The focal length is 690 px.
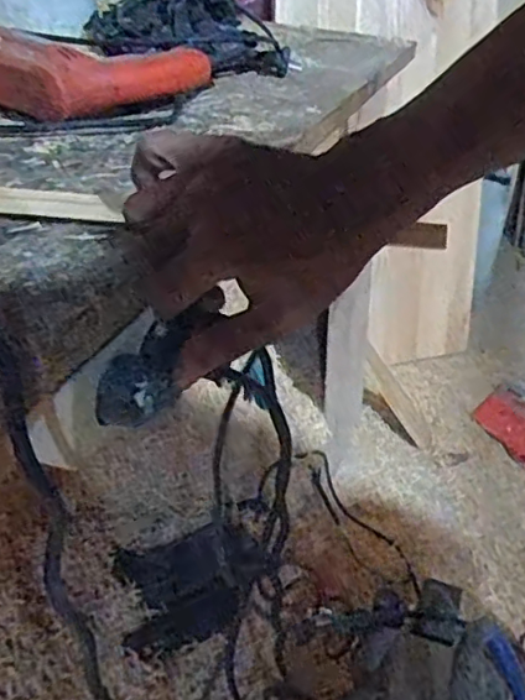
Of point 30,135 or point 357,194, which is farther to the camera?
point 30,135

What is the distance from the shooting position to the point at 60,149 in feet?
1.73

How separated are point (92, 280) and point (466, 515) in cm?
116.7

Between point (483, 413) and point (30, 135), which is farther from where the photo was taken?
point (483, 413)

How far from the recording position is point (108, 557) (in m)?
0.87

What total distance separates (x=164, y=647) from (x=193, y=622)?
0.04 metres

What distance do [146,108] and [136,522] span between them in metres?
0.54

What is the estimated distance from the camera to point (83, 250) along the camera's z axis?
38.4 centimetres

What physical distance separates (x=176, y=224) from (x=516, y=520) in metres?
1.21

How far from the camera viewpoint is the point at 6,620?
2.299 ft

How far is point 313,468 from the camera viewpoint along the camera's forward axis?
1.11 m

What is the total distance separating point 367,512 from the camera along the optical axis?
133.1 cm

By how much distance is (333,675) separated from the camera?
97.8cm

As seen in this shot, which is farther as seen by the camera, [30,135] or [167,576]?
[167,576]

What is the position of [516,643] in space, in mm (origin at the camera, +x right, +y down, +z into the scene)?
(400, 458, 1088)

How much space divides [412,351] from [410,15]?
81.5 cm

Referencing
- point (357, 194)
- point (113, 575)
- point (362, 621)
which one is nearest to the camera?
point (357, 194)

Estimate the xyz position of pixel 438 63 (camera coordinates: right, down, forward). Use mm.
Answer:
(420, -683, 1573)

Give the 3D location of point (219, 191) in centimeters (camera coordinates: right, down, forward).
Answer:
(-2.0, -7.6, 32.8)

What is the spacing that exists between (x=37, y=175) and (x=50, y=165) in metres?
0.02

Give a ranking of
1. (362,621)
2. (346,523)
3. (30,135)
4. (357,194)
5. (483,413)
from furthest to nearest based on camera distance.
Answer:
(483,413) > (346,523) > (362,621) > (30,135) > (357,194)

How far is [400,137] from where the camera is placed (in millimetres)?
356

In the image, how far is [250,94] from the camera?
71.5cm
